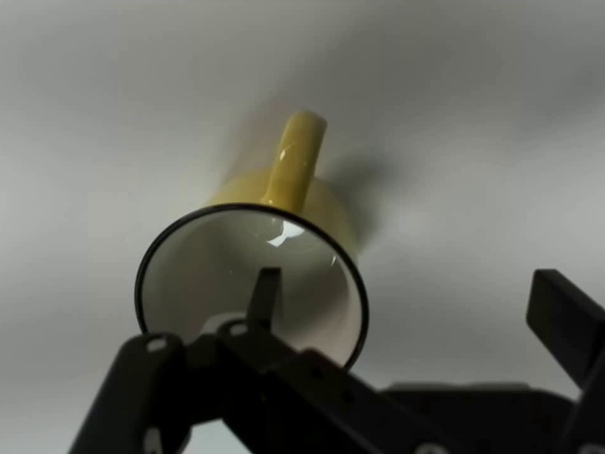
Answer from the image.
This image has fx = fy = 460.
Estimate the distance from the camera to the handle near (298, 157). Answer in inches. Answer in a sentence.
The range from the camera to the handle near (298, 157) is 7.2 inches.
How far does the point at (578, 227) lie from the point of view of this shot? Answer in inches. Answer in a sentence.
Along the camera's viewing axis, the point at (578, 227) is 9.6 inches out.
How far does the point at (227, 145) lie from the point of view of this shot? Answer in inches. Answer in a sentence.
Seen from the camera, the point at (227, 145) lies at a depth of 9.9 inches.
